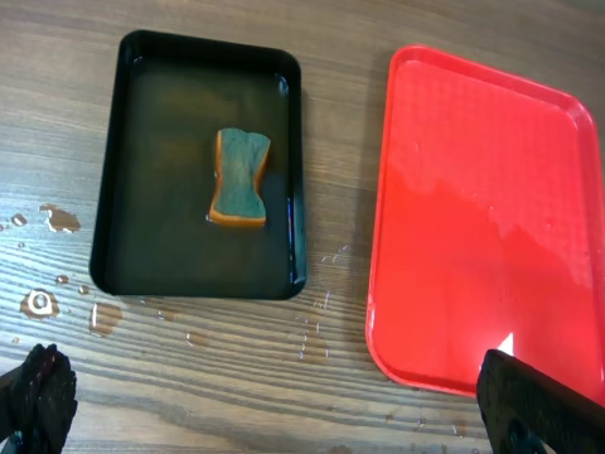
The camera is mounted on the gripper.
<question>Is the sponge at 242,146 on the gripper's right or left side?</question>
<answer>left</answer>
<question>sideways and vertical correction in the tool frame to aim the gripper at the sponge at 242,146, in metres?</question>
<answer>left: 0.032 metres / down: 0.032 metres</answer>
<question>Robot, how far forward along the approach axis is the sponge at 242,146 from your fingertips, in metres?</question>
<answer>about 0.321 metres</answer>
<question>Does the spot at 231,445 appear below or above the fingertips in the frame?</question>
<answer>below</answer>
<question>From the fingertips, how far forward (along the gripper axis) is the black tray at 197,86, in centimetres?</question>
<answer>about 38.9 centimetres</answer>
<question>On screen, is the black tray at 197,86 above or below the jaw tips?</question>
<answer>above</answer>
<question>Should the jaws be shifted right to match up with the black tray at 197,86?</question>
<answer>no</answer>
